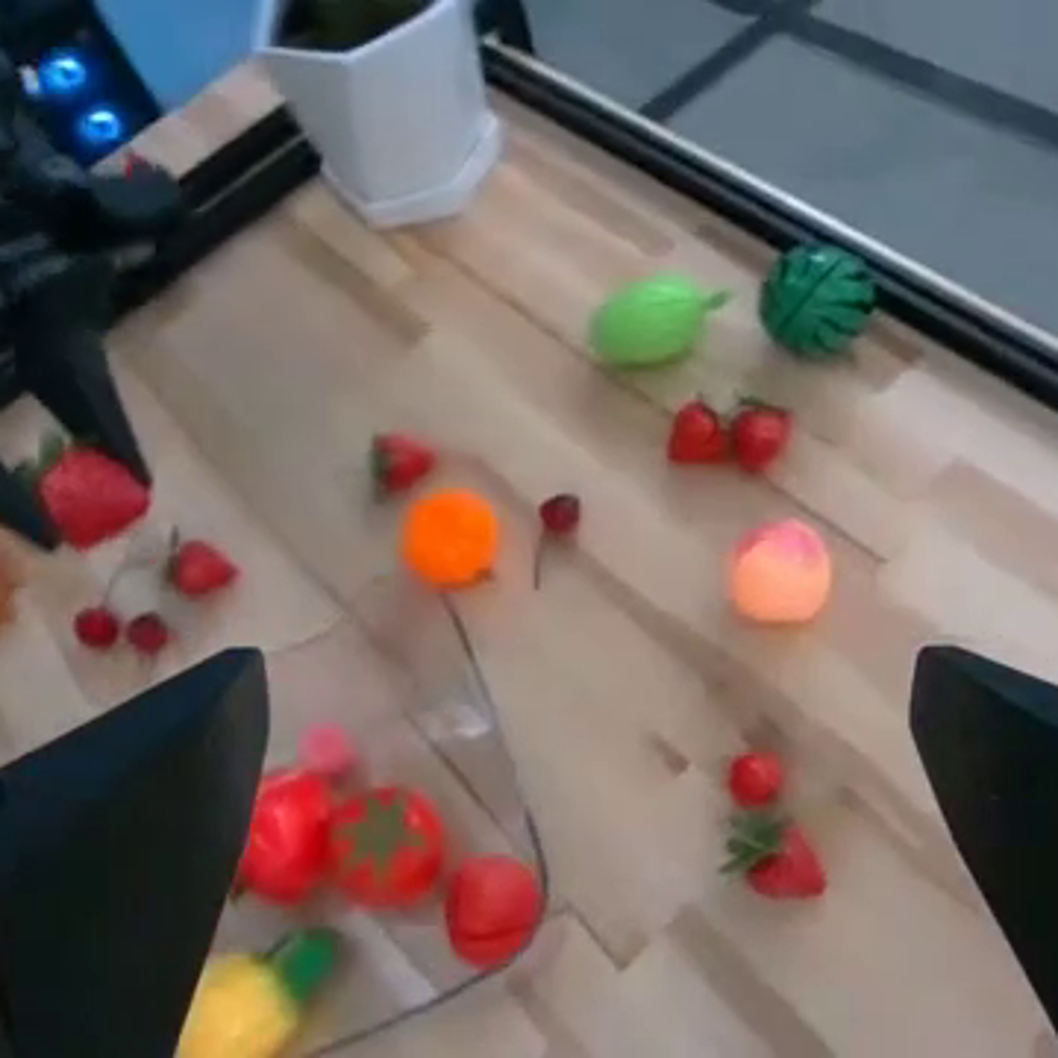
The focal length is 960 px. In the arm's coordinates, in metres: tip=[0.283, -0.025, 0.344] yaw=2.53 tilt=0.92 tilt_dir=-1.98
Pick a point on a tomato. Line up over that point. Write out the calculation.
Tomato: pixel (386, 824)
Spot straight below the gripper: (760, 989)
Error right in the image ~ -0.152 m
Error up in the image ~ 0.063 m
Image right, in the arm's axes = (cos(yaw), sin(yaw)) = (cos(2.53), sin(2.53)) = (-0.819, 0.574)
Image up, in the arm's axes = (-sin(yaw), cos(yaw)) = (-0.574, -0.819)
Move = error right * image right + error up * image up = -0.152 * (-0.819, 0.574) + 0.063 * (-0.574, -0.819) = (0.088, -0.139) m
Goal = tip + move = (0.283, -0.025) + (0.088, -0.139) = (0.371, -0.164) m
Distance to move = sqrt(0.088**2 + (-0.139)**2) = 0.165 m
Lined up to begin with (within 0.02 m)? 0.165 >= 0.02, so no
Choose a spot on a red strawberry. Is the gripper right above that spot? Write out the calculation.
Red strawberry: pixel (697, 439)
Spot straight below the gripper: (760, 989)
Error right in the image ~ -0.002 m
Error up in the image ~ 0.268 m
Image right, in the arm's axes = (cos(yaw), sin(yaw)) = (cos(2.53), sin(2.53)) = (-0.819, 0.574)
Image up, in the arm's axes = (-sin(yaw), cos(yaw)) = (-0.574, -0.819)
Move = error right * image right + error up * image up = -0.002 * (-0.819, 0.574) + 0.268 * (-0.574, -0.819) = (-0.152, -0.221) m
Goal = tip + move = (0.283, -0.025) + (-0.152, -0.221) = (0.131, -0.246) m
Distance to move = sqrt((-0.152)**2 + (-0.221)**2) = 0.268 m
Lined up (within 0.02 m)? 0.268 >= 0.02, so no
